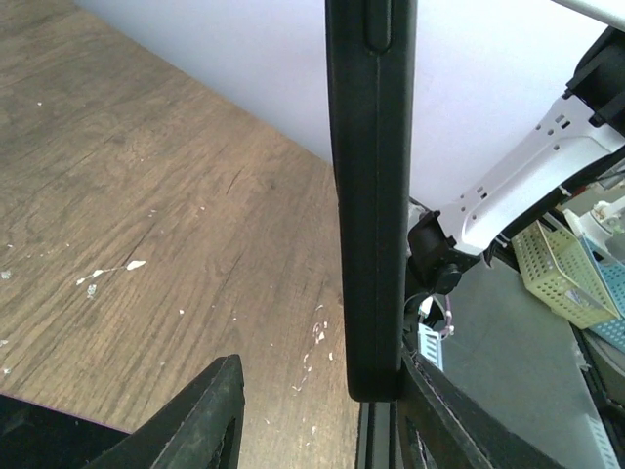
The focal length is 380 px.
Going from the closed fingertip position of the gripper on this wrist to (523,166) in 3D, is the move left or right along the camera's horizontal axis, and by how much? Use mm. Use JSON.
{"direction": "right", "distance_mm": 223}

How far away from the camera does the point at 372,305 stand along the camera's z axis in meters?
0.08

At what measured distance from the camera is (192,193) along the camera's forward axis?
1.661 feet

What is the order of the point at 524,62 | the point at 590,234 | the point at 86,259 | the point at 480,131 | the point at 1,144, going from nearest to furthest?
1. the point at 86,259
2. the point at 1,144
3. the point at 524,62
4. the point at 480,131
5. the point at 590,234

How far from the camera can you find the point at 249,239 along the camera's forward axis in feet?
1.67

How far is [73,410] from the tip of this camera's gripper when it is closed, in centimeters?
29.2

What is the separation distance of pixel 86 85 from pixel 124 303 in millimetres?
347

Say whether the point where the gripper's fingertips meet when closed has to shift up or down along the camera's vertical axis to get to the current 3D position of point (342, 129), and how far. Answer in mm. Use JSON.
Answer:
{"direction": "up", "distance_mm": 53}

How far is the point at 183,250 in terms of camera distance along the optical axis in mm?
442

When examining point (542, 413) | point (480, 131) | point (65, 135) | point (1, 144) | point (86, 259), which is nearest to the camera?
point (86, 259)

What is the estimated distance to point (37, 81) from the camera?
0.49 m

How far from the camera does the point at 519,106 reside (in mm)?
688

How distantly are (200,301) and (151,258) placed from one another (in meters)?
0.07

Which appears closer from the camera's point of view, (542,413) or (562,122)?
(562,122)

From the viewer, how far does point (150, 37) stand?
2.297ft

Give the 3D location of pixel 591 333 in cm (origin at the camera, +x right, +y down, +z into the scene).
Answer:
(65.2, 22.7, 89.7)

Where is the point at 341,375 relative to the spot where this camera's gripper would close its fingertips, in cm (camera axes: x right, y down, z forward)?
(2.9, 12.7, 35.4)

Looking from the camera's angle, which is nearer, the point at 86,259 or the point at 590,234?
the point at 86,259

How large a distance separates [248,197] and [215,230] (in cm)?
9.2

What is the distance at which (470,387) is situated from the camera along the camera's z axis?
0.55 m

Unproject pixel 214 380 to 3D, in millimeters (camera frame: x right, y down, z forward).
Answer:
(-21, 29, 77)

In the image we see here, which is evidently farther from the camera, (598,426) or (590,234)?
(590,234)

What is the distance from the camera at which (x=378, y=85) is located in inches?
2.41

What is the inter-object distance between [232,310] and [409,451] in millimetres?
360

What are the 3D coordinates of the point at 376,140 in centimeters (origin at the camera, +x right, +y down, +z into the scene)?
(1.0, -1.7, 6.5)

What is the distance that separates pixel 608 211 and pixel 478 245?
111.7 centimetres

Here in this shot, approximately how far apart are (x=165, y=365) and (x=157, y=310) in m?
0.06
